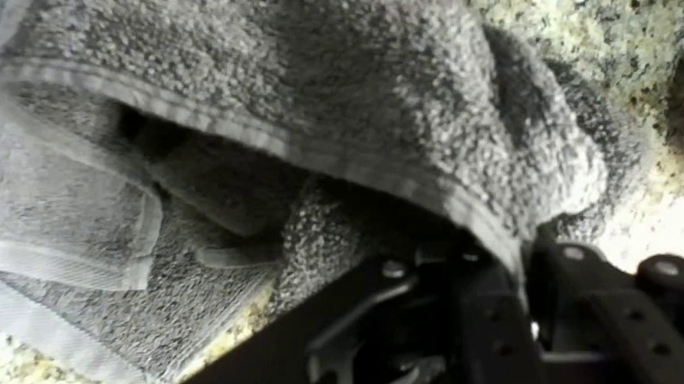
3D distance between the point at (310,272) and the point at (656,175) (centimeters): 25
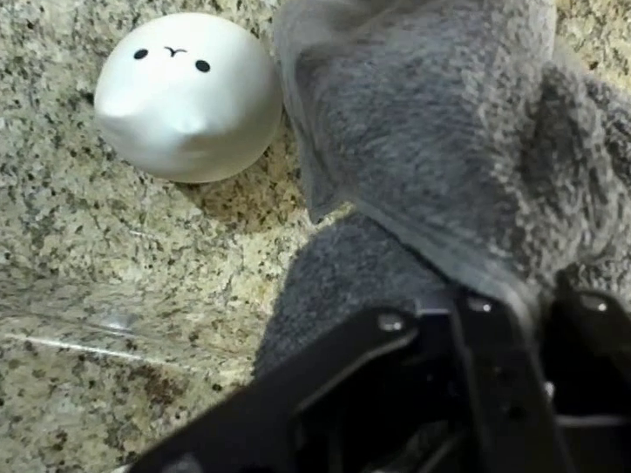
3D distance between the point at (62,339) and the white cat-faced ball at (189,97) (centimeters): 21
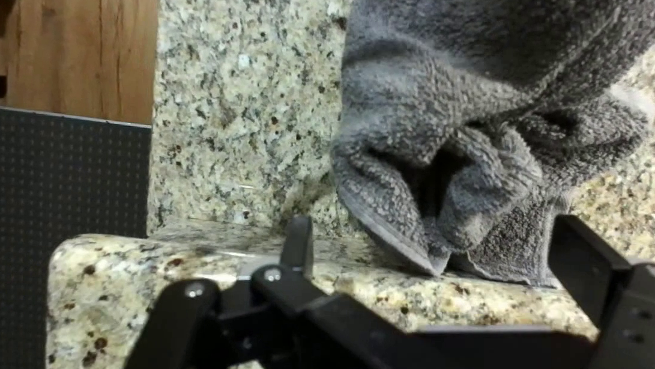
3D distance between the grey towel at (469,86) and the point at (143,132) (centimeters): 115
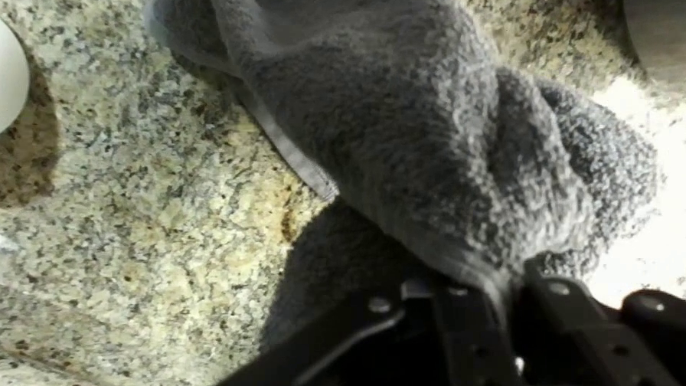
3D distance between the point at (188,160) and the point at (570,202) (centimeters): 41
